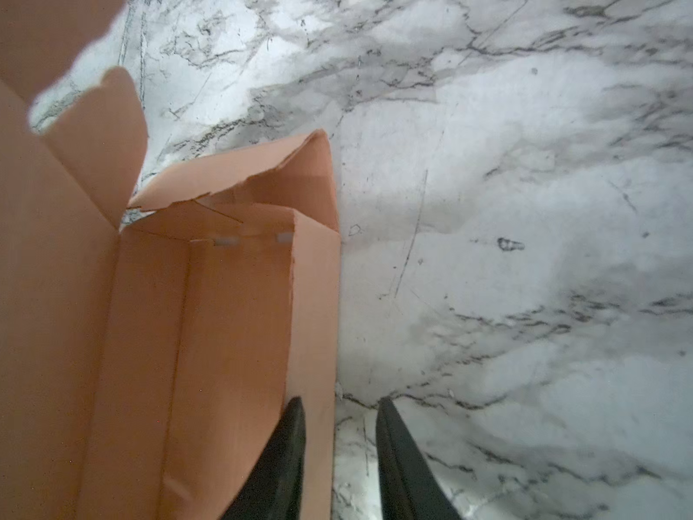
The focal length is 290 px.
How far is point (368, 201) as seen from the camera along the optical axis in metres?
0.137

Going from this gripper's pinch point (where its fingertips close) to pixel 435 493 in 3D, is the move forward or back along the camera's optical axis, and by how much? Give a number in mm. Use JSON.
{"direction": "back", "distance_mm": 35}

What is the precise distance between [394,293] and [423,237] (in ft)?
0.084

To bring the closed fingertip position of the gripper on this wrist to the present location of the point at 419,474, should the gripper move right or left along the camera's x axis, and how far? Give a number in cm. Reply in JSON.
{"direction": "right", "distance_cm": 1.7}

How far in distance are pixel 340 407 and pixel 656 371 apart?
0.108 meters

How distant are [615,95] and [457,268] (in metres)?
0.080

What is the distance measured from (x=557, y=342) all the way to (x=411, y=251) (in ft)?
0.193

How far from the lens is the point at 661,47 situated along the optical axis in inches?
4.01

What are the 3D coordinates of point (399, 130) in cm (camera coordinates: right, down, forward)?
(2.5, -5.7, 13.6)

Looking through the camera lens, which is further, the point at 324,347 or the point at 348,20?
the point at 348,20

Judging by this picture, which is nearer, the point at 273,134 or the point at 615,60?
the point at 615,60

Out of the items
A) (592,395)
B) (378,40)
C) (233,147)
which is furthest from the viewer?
(233,147)

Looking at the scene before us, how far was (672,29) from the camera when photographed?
0.333 ft

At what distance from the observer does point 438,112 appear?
0.427 ft

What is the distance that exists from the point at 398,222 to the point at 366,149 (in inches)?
1.55

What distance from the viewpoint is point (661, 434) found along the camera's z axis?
0.089 m

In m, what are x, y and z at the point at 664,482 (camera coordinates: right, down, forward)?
(0.092, 0.060, 0.087)

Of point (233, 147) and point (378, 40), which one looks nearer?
point (378, 40)

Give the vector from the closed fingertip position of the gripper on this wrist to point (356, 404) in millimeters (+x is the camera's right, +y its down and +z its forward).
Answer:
(4, 8, 28)

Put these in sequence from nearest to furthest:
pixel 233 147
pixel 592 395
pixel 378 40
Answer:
pixel 592 395
pixel 378 40
pixel 233 147

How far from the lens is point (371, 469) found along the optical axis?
11.8 cm

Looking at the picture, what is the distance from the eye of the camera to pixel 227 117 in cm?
18.3

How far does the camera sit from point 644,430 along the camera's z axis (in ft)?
0.295

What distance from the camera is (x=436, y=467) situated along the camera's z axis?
110mm

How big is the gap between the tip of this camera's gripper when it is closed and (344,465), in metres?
0.041

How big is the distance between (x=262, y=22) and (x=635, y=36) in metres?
0.191

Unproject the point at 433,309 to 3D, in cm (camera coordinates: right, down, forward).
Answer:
(3.5, 1.8, 11.8)
